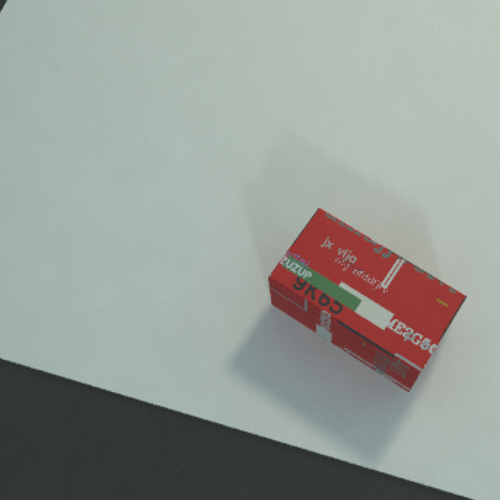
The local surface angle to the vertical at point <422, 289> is 90 degrees.
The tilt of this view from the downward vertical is 22 degrees.
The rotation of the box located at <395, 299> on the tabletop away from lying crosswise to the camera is 35 degrees.
